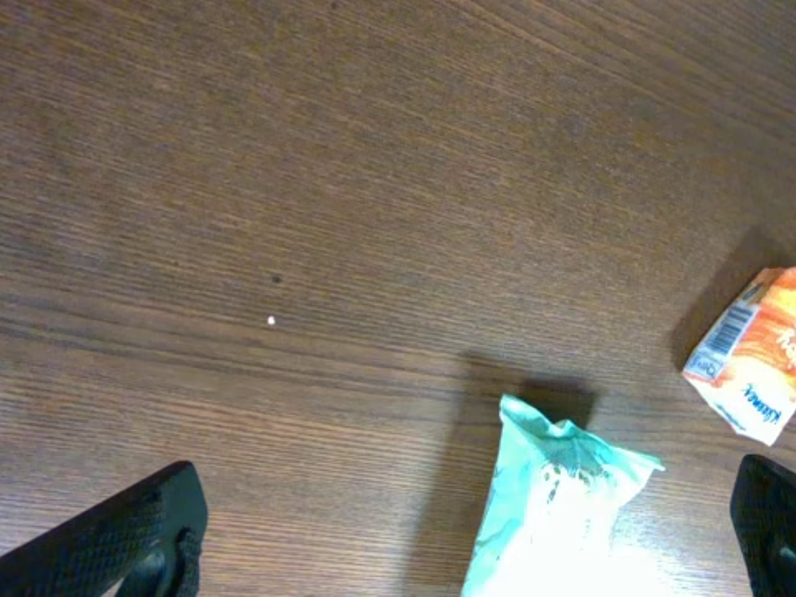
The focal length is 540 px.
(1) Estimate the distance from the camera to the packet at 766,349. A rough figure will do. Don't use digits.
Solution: Twenty-six centimetres
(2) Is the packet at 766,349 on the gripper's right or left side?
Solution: Right
